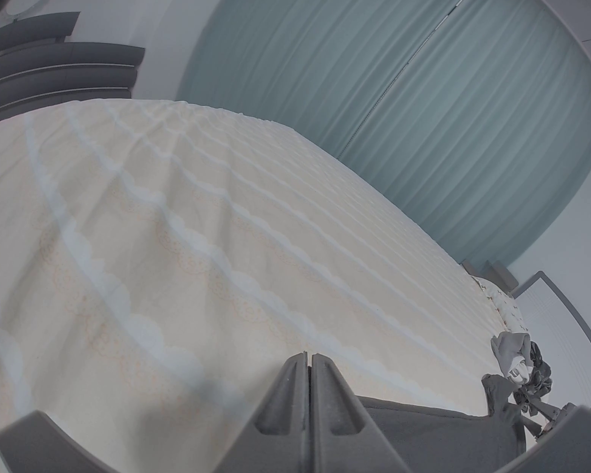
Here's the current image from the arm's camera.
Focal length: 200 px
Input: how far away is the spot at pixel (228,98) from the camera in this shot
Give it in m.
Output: Approximately 1.420 m
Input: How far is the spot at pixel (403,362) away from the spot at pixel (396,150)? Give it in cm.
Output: Approximately 137.6 cm
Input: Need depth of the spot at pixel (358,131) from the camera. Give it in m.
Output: Approximately 1.227 m
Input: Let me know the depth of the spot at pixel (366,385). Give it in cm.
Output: Approximately 12.9 cm
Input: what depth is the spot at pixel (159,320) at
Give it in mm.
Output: Approximately 96 mm
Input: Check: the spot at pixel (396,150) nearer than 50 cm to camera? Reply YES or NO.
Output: NO
